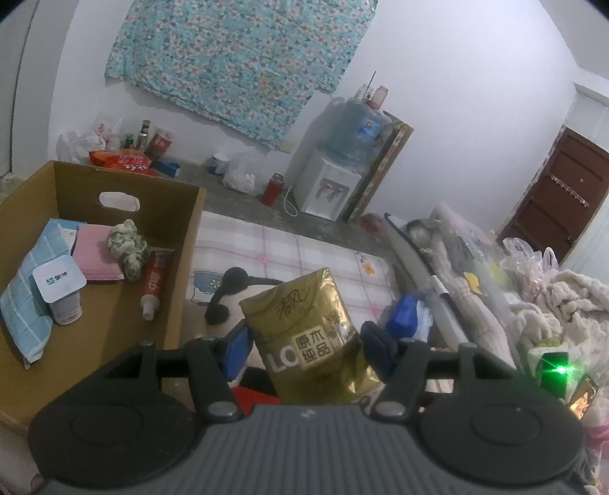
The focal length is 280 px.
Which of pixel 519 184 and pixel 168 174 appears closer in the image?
pixel 168 174

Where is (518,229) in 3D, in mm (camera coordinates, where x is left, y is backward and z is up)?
(-2068, -2234, 293)

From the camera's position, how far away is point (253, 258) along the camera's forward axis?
515 mm

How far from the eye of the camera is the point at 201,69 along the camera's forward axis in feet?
4.077

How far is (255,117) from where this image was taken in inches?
58.81

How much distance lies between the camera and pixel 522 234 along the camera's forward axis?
218.8 cm

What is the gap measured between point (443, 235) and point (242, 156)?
1.328m

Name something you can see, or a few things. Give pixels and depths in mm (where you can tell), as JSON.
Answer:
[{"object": "gold tissue pack", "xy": [310, 339], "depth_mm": 127}, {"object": "cardboard box", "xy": [183, 243]}]

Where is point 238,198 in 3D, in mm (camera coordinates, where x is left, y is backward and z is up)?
(386, -1534, 342)

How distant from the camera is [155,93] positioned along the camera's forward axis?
1.249m

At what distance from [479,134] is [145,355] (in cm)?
242.6

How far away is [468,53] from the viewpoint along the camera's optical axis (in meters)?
1.397

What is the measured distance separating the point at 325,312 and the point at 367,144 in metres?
1.604

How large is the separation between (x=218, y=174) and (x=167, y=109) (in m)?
0.526

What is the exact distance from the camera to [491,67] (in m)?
1.460

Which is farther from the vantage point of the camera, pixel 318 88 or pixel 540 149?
pixel 540 149

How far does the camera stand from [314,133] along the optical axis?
164.4cm

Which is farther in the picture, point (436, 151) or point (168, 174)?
point (436, 151)
